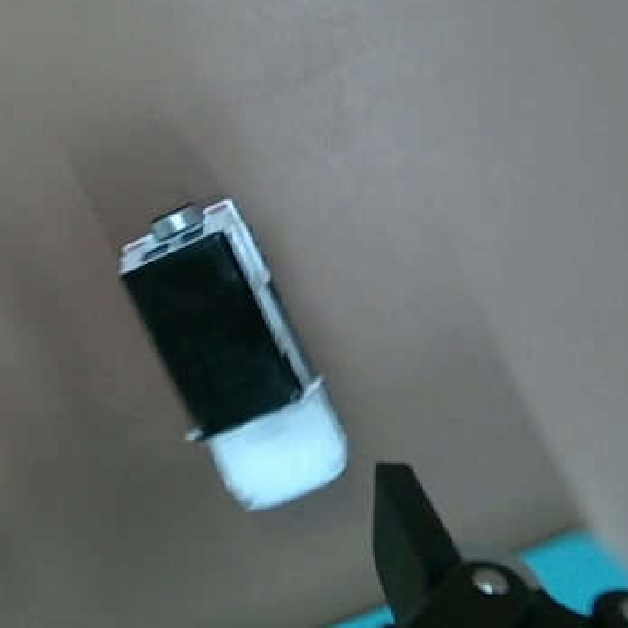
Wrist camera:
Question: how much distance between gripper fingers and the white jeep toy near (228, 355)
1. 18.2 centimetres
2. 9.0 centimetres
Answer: 2

